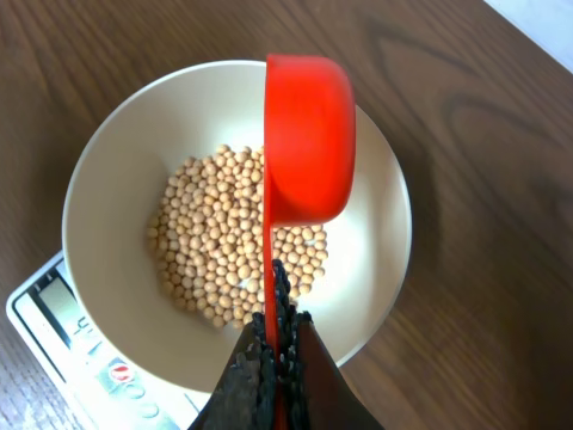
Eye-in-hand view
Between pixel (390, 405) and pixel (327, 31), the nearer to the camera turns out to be pixel (390, 405).
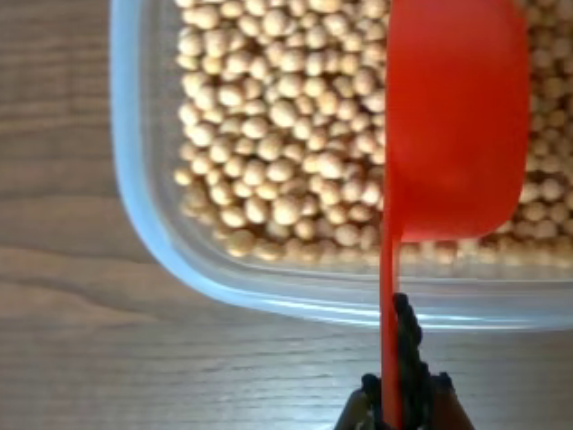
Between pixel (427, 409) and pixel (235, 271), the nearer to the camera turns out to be pixel (427, 409).
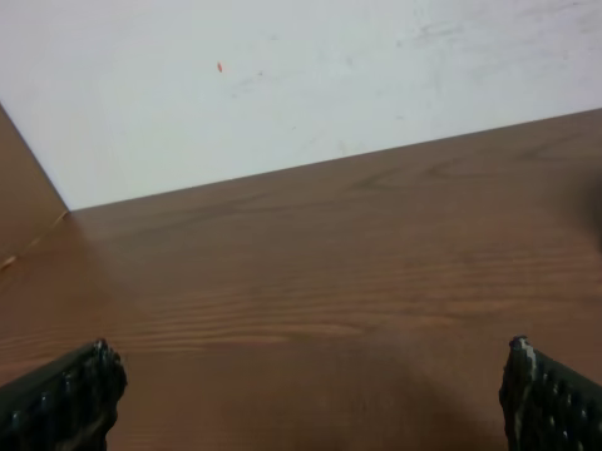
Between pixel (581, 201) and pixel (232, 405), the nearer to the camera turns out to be pixel (232, 405).
